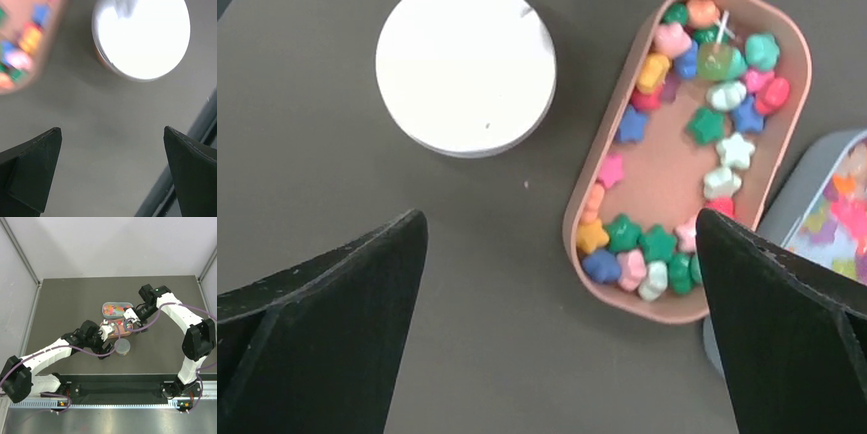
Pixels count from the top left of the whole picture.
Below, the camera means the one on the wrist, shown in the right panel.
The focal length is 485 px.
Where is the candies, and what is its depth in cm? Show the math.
Pixel: (708, 125)
Edge pixels: (706, 107), (706, 145)
Size in the image = 145 - 107 = 38 px
Actual size: about 2.3 cm
Distance = focal length * actual size / size in the image = 485 * 2.3 / 38 = 29.4 cm
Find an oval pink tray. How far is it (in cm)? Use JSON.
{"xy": [653, 177], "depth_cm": 30.3}
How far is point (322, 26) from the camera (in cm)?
27.3
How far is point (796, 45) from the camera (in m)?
0.282
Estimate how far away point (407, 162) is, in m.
0.283
